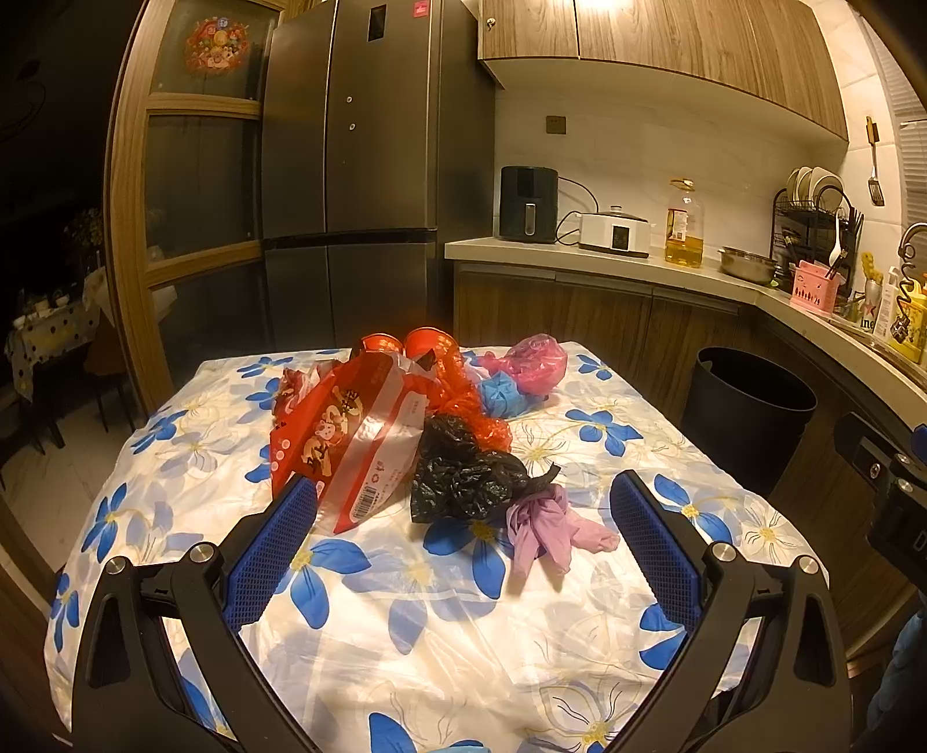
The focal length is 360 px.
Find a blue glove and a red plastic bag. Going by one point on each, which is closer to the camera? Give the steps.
Blue glove: pixel (502, 394), depth ≈ 40.8 cm
Red plastic bag: pixel (458, 383), depth ≈ 36.3 cm
Comparison: 36.3 < 40.8
Closer: red plastic bag
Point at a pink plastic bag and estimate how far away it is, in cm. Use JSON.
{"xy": [536, 357], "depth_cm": 45.1}
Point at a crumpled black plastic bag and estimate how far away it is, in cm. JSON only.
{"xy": [464, 472], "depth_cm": 25.8}
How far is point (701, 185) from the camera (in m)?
1.100
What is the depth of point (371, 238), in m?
0.984
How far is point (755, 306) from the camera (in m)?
0.775
